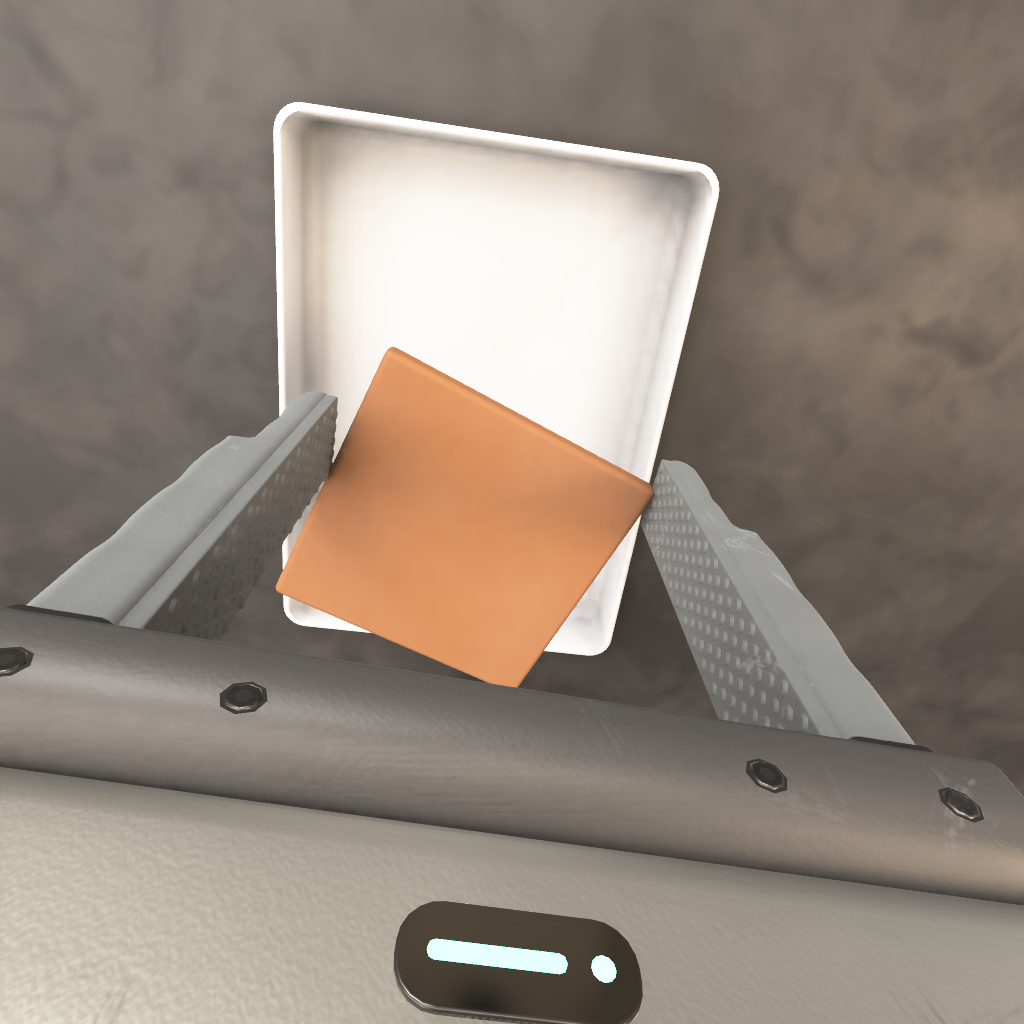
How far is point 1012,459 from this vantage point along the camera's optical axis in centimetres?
32.1

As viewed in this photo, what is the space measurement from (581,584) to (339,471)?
86 mm

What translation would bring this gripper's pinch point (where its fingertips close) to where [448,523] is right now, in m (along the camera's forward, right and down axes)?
(0.000, -0.015, 0.019)

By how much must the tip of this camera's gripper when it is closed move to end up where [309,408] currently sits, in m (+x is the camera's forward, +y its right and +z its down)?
(-0.026, -0.051, -0.013)

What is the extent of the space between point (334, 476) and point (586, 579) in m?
0.087

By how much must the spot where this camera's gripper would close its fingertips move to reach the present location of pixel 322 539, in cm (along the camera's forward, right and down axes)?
(0.3, -5.6, 2.4)

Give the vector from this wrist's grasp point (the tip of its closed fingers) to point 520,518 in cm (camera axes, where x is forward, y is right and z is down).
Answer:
(0.0, 0.8, 1.7)

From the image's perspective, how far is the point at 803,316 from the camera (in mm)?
291

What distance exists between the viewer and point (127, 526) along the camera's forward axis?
0.113m

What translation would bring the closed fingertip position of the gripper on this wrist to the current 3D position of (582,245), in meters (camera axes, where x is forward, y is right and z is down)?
(0.068, 0.034, -0.096)

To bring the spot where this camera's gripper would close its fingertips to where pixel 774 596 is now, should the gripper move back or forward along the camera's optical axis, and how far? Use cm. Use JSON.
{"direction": "back", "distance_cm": 7.1}

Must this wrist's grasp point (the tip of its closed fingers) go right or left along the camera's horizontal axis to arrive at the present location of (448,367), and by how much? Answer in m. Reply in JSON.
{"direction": "left", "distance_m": 0.024}

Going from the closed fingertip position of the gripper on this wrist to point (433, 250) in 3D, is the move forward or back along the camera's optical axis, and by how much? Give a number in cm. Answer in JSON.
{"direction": "forward", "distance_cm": 6.8}

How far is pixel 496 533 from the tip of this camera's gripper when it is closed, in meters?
0.022

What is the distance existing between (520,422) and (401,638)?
8.8cm

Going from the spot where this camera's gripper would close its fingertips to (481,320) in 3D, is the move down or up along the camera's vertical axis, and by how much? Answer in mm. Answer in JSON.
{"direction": "up", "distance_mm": 69}

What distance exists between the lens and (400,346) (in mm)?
293

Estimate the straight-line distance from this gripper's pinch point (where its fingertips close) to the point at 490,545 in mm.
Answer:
27

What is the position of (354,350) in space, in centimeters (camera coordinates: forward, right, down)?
(29.4, -7.0, -7.2)

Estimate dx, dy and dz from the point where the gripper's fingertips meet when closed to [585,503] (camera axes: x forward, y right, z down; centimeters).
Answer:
(-0.3, 2.8, 1.3)
